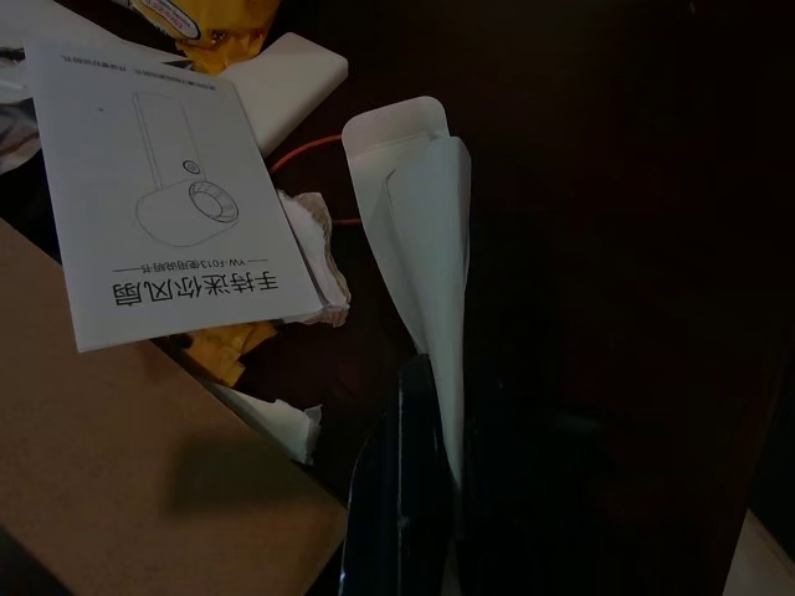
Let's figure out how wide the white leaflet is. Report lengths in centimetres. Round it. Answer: 6 cm
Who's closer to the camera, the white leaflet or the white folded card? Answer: the white folded card
